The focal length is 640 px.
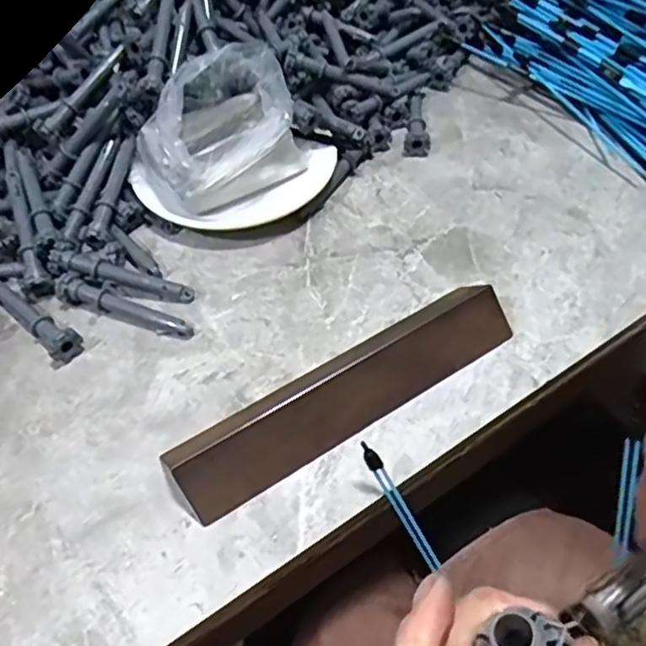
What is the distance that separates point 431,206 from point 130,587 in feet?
1.071

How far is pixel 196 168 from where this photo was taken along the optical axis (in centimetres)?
42.5

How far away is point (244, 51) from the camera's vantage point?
0.489m

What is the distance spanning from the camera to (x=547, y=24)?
1.769 feet

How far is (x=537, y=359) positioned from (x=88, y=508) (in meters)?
0.272

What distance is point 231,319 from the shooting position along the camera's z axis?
0.422 meters

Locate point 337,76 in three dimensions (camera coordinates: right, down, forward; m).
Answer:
(0.012, -0.198, 0.515)

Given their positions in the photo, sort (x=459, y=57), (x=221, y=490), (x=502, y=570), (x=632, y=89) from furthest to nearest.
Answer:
(x=459, y=57) → (x=632, y=89) → (x=502, y=570) → (x=221, y=490)

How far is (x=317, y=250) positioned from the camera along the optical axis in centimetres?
45.6

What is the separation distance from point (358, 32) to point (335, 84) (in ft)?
0.277

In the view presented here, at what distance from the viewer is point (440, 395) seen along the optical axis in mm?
381

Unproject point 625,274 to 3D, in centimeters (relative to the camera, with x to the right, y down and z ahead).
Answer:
(20.5, -3.3, 43.5)

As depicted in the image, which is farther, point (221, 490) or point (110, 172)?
point (110, 172)

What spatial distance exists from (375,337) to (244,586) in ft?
0.549

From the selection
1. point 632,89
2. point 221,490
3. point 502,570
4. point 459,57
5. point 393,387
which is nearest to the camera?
point 221,490

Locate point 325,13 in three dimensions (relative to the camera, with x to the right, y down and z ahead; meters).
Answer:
(0.002, -0.273, 0.566)

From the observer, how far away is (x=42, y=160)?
0.487 meters

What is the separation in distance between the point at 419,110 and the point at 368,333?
9.63 inches

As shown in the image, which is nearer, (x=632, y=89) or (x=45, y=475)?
(x=45, y=475)

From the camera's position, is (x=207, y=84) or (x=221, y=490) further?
(x=207, y=84)

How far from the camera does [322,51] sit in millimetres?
556

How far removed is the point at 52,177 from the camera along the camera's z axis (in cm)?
47.6

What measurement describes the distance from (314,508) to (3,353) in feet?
0.751
